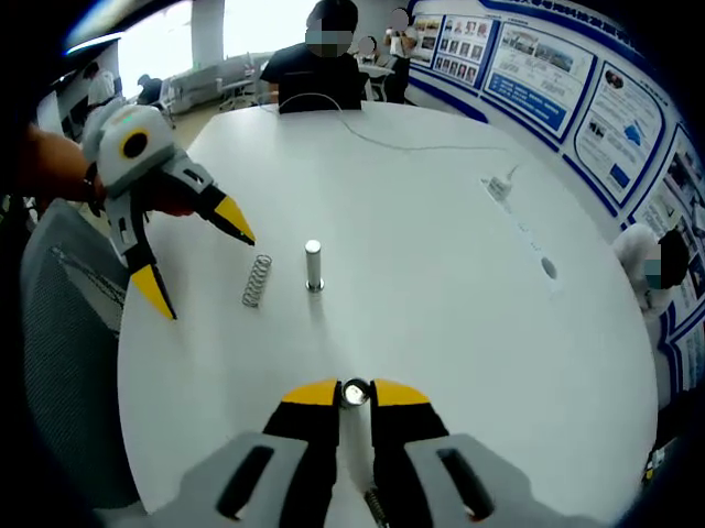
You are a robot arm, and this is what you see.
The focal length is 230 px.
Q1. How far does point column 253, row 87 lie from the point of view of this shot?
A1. 269.3 centimeters

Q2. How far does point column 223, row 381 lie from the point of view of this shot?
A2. 15.6 centimeters

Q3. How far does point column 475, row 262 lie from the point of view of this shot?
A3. 26.2 centimeters

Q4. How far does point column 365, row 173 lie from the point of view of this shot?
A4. 33.7 centimeters

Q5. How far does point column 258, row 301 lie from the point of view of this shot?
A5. 20.1 centimeters

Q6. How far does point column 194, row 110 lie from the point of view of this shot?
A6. 266.4 centimeters

